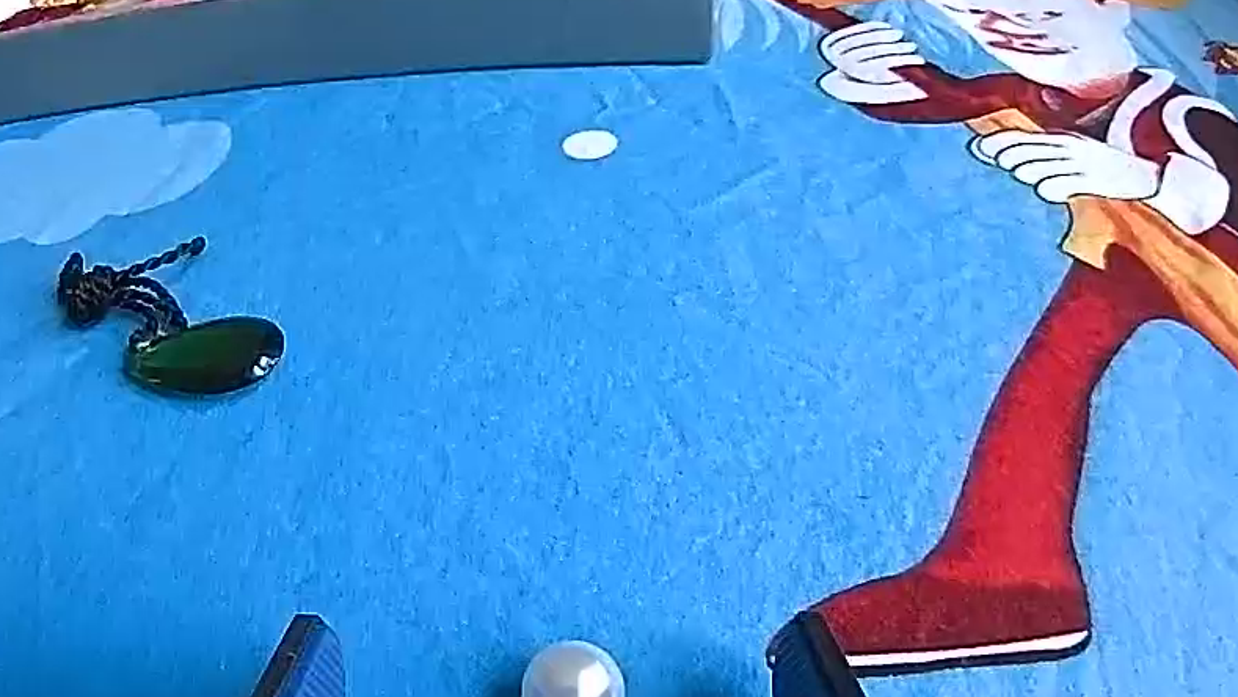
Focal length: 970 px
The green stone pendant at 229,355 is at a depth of 17.9 cm.
